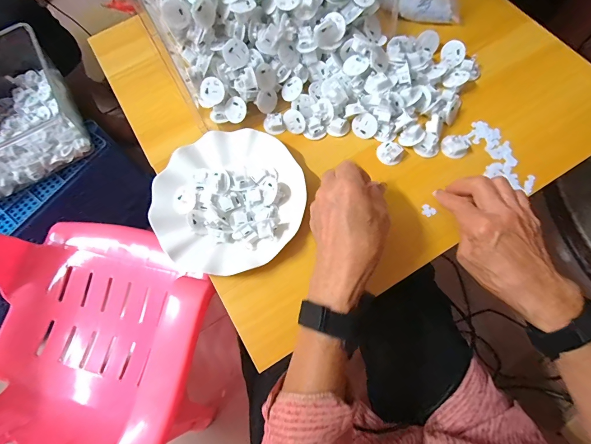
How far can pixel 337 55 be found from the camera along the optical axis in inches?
16.84

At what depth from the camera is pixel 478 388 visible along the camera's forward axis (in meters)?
0.40

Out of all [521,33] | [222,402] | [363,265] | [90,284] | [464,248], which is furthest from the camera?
[222,402]

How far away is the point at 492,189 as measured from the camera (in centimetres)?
33.1

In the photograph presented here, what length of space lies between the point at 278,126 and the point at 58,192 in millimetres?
581

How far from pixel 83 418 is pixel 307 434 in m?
0.48

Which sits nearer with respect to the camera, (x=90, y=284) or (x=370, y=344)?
(x=370, y=344)

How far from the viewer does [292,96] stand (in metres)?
0.43

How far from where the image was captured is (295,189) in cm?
39.2

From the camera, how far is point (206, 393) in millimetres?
818

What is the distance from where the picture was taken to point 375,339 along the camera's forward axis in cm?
48.4

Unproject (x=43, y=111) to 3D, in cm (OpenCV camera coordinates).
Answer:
(-55.2, -24.2, 70.6)

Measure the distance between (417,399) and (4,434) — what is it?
0.62 m

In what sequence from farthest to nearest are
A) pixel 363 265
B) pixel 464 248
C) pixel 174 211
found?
1. pixel 174 211
2. pixel 464 248
3. pixel 363 265

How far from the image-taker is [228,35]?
0.41 meters

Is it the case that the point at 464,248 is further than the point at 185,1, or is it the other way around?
the point at 185,1

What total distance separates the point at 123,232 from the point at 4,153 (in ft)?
0.96

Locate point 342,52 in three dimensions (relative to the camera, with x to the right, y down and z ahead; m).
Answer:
(0.061, -0.223, 0.425)

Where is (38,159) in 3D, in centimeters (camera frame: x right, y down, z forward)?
(-53.3, -12.9, 66.9)

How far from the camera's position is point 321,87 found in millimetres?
436

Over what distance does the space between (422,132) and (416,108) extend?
4.2 centimetres

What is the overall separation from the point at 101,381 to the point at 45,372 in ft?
0.33

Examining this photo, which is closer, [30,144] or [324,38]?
[324,38]
